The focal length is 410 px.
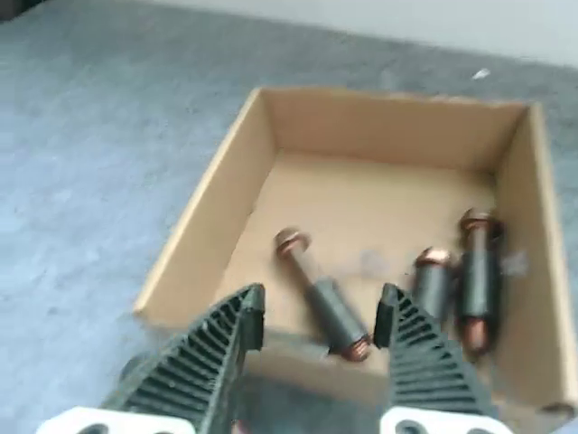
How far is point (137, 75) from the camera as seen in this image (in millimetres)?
375

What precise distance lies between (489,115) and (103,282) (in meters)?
0.229

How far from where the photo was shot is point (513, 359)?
6.10 inches

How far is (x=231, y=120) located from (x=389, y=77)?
0.419ft

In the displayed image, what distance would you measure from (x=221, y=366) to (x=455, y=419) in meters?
0.049

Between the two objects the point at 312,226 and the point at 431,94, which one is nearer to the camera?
the point at 312,226

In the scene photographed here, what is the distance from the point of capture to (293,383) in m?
0.180

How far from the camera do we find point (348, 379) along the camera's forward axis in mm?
149

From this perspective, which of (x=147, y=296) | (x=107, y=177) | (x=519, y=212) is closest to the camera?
(x=147, y=296)

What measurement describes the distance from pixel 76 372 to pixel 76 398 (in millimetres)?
13

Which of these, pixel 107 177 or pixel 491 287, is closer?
pixel 491 287

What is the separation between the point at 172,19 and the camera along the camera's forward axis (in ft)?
1.442

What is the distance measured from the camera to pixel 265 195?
253 mm

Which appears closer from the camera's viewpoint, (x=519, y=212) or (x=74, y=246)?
(x=519, y=212)

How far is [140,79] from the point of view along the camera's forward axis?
370 millimetres

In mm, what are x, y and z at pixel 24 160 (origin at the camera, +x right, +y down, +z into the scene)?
(-212, -44, 315)

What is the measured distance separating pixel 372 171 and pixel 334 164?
0.025 m

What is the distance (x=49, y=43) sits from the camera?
1.462 ft

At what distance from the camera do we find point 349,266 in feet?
0.703

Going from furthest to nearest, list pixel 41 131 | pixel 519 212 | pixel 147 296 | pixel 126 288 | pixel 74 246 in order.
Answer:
1. pixel 41 131
2. pixel 74 246
3. pixel 126 288
4. pixel 519 212
5. pixel 147 296

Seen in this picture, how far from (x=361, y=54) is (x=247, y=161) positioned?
0.177 metres

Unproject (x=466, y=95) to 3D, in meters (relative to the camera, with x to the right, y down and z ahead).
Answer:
(0.120, -0.087, 0.293)

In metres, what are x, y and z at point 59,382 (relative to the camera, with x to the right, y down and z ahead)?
(-0.116, 0.079, 0.196)
